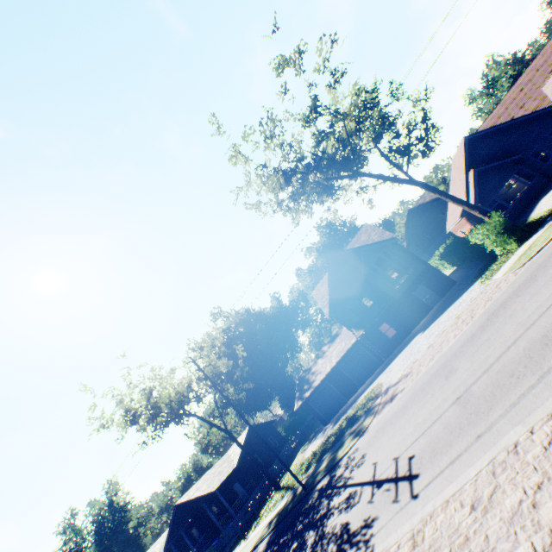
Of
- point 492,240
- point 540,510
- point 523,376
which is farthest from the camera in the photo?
point 492,240

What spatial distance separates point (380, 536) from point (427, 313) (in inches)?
891

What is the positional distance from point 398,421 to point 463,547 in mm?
8194

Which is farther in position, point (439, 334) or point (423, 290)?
point (423, 290)

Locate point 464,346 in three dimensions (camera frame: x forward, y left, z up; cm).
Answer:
(1269, -866, -323)

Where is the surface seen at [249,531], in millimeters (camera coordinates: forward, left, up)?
(23469, 2237, -21745)

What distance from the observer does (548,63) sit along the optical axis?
85.9ft

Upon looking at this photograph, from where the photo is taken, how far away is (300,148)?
19.8 metres

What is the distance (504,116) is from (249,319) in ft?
156

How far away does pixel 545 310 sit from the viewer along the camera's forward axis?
8.95 meters

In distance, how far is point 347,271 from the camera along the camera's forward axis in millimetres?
29844

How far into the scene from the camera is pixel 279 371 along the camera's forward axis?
5981cm

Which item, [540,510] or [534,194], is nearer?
[540,510]

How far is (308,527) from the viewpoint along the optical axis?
42.6 feet

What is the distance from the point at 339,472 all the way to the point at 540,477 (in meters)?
12.4

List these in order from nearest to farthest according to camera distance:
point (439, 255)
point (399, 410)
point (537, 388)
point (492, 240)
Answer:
point (537, 388) < point (399, 410) < point (492, 240) < point (439, 255)

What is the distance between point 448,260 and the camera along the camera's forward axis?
31.2 meters

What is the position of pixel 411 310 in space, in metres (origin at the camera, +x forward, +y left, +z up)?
(27.27, -13.42, -3.37)

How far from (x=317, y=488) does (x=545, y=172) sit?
3052 centimetres

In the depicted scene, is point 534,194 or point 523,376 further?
point 534,194

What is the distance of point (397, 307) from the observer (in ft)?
91.2

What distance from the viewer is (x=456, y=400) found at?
969cm

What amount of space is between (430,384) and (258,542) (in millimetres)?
16218
